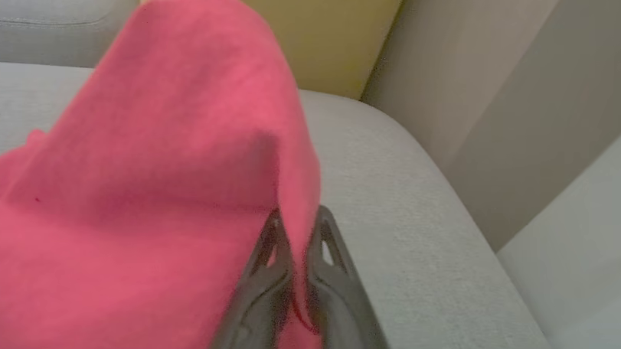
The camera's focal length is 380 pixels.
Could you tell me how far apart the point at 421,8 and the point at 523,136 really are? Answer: about 195 millimeters
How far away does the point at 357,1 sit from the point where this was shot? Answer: about 451 millimeters
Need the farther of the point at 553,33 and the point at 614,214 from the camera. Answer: the point at 614,214
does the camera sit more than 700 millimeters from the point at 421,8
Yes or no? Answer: no
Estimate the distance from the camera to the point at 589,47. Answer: about 371 millimeters
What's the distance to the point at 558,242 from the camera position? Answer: about 565 millimeters
